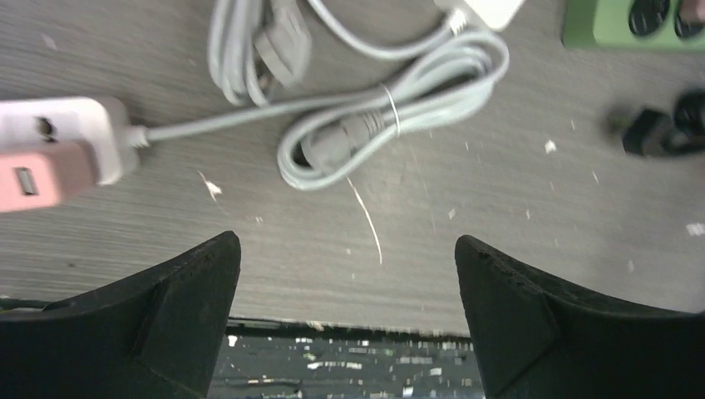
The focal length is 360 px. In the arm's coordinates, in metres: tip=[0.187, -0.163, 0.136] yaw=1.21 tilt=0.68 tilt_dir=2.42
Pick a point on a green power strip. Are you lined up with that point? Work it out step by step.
Green power strip: pixel (625, 24)
Spot straight below the gripper: (304, 190)
Offset right in the image ~ 0.241 m
Offset up in the image ~ 0.119 m
Image right, in the arm's axes = (cos(yaw), sin(yaw)) = (cos(1.21), sin(1.21)) = (0.353, 0.936)
Image up, in the arm's axes = (-sin(yaw), cos(yaw)) = (-0.936, 0.353)
Move = offset right * image right + offset up * image up = 0.241 * (0.353, 0.936) + 0.119 * (-0.936, 0.353) = (-0.026, 0.268) m
Goal = tip + move = (0.187, -0.163) + (-0.026, 0.268) = (0.161, 0.105) m
Length of the move = sqrt((-0.026)**2 + 0.268**2) = 0.269 m
Lined up (within 0.02 m)? 0.269 >= 0.02, so no
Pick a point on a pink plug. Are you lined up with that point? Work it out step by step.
Pink plug: pixel (47, 170)
Spot straight below the gripper: (304, 190)
Offset right in the image ~ -0.124 m
Offset up in the image ~ 0.029 m
Image right, in the arm's axes = (cos(yaw), sin(yaw)) = (cos(1.21), sin(1.21)) = (0.353, 0.936)
Image up, in the arm's axes = (-sin(yaw), cos(yaw)) = (-0.936, 0.353)
Move = offset right * image right + offset up * image up = -0.124 * (0.353, 0.936) + 0.029 * (-0.936, 0.353) = (-0.071, -0.106) m
Goal = tip + move = (0.187, -0.163) + (-0.071, -0.106) = (0.116, -0.269) m
Length of the move = sqrt((-0.071)**2 + (-0.106)**2) = 0.128 m
Lined up (within 0.02 m)? 0.128 >= 0.02, so no
